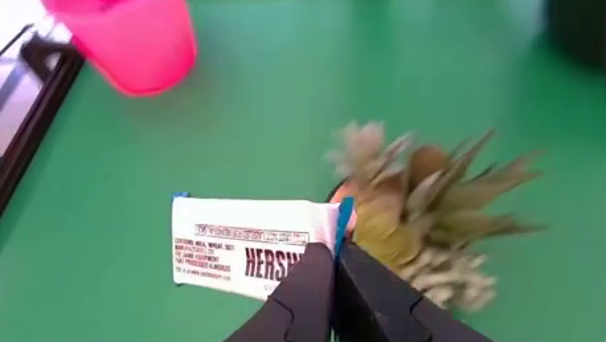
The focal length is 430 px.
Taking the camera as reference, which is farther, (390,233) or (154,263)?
(154,263)

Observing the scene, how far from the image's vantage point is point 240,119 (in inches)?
17.75

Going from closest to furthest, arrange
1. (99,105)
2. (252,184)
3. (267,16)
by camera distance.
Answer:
(252,184)
(99,105)
(267,16)

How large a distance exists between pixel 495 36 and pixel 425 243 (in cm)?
31.0

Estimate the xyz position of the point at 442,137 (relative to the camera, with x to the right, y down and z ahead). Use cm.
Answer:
(12.9, -3.1, 40.8)

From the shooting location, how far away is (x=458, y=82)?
0.443 meters

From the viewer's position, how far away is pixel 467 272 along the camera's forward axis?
27.1 cm

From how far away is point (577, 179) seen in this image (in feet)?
1.207

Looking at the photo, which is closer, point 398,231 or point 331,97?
point 398,231

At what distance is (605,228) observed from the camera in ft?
1.120

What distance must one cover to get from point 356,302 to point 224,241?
0.067 m

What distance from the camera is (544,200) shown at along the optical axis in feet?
1.182

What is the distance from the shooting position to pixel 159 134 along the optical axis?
45.3cm

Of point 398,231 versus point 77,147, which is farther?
point 77,147

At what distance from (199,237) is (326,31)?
42.3cm

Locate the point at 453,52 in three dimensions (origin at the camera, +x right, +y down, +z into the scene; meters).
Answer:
(0.158, -0.125, 0.468)

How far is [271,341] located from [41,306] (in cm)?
38.2

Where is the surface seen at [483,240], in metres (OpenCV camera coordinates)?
(0.143, 0.056, 0.347)

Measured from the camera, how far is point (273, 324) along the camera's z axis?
0.065 meters

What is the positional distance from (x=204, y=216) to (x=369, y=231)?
16.0 centimetres

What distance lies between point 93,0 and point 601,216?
0.544 metres

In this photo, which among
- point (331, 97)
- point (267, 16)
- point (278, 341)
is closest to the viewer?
point (278, 341)

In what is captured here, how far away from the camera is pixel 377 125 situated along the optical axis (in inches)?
16.72
